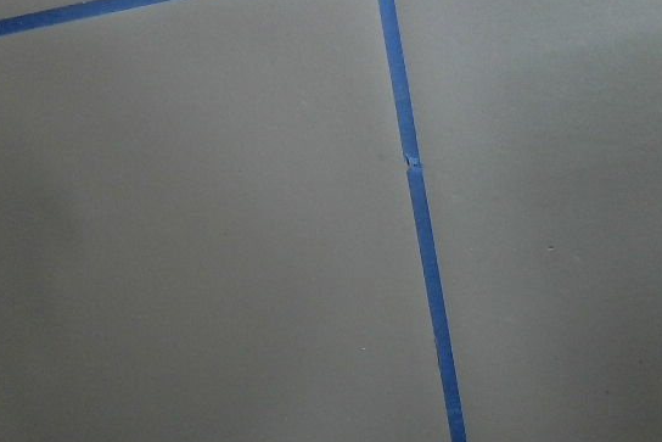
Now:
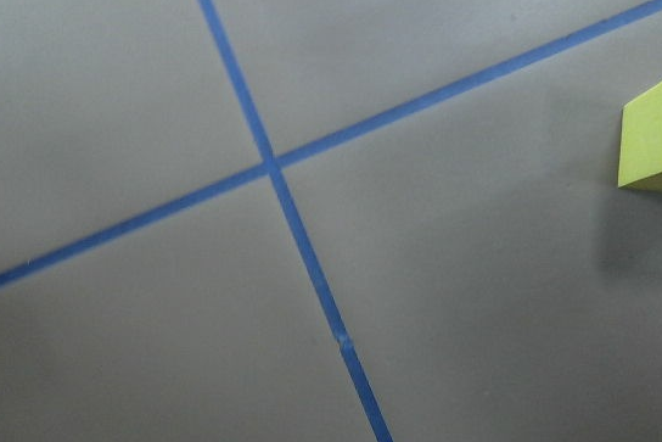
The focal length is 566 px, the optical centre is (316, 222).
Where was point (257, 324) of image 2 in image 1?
[324, 126]
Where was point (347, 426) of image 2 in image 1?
[396, 251]
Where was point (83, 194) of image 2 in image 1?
out of view
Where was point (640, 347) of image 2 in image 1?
out of view
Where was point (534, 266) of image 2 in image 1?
[640, 128]
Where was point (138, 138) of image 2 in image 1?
out of view
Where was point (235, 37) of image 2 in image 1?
out of view
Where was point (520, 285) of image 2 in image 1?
[618, 146]
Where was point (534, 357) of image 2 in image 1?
[610, 224]
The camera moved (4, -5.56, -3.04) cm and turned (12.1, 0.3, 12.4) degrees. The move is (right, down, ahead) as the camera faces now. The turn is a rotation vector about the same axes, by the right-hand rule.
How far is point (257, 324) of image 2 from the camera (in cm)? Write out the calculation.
In image 1: (324, 126)
Lens distortion: small
Without the rotation = (324, 126) rotated by (-12.1, -0.3, -12.4) degrees = (313, 246)
Disparity in y = 246 − 324 = -78 px
Pixels from centre = 246 − 222 = 24 px
Depth = (focal length × move down − pixels from centre × move ahead) ÷ disparity = (566 × (-5.56) − 24 × (-3.04)) ÷ (-78) = (-3146.96 − (-72.96)) ÷ (-78) = -3074 ÷ (-78) = 39.4 cm
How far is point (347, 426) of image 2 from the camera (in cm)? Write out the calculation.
In image 1: (396, 251)
Lens distortion: small
Without the rotation = (396, 251) rotated by (-12.1, -0.3, -12.4) degrees = (413, 355)
Disparity in y = 355 − 426 = -71 px
Pixels from centre = 355 − 222 = 133 px
Depth = (focal length × move down − pixels from centre × move ahead) ÷ disparity = (566 × (-5.56) − 133 × (-3.04)) ÷ (-71) = (-3146.96 − (-404.32)) ÷ (-71) = -2742.64 ÷ (-71) = 38.6 cm
